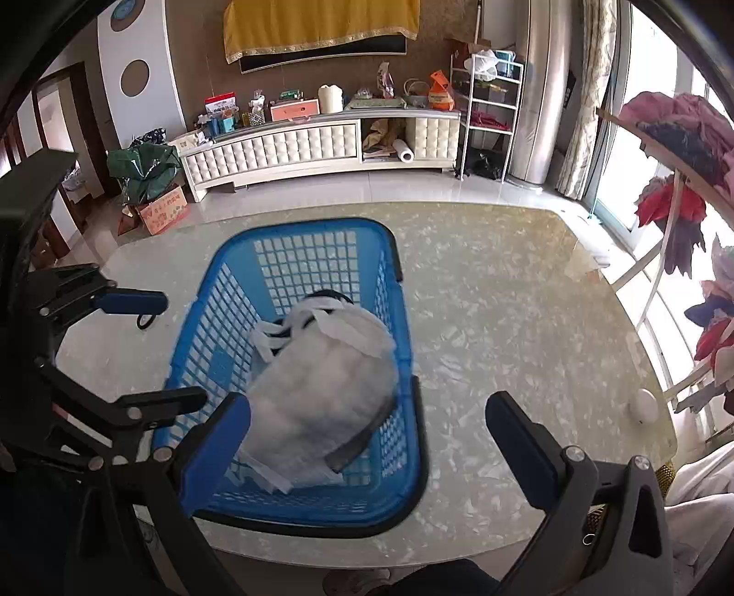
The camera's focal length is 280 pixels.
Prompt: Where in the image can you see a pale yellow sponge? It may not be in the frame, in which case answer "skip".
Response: skip

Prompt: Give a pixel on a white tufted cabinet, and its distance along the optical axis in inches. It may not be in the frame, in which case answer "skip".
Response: 317,142, 53.6 inches

